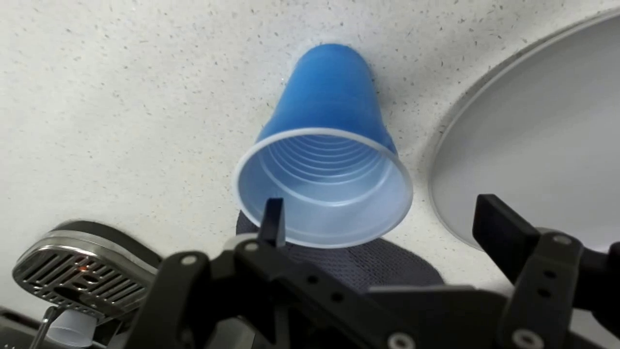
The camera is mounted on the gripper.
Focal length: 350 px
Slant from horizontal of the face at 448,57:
0°
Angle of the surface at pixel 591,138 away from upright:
89°
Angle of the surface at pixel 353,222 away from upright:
7°
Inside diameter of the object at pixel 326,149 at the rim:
85mm
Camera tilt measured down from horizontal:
45°
